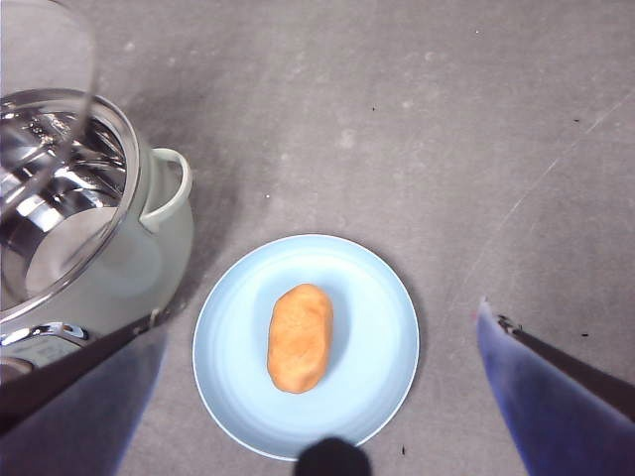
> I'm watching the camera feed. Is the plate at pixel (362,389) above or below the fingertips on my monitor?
below
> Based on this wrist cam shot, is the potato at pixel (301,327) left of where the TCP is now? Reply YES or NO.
YES
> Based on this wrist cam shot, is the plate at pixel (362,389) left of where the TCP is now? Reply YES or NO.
NO
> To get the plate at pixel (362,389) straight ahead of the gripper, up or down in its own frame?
down
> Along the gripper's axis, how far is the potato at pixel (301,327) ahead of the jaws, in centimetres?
about 20 centimetres
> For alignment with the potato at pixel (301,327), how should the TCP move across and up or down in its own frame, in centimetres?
2 centimetres left, 13 centimetres down
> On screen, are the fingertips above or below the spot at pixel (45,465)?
above
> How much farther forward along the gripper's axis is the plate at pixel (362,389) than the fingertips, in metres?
about 0.20 metres
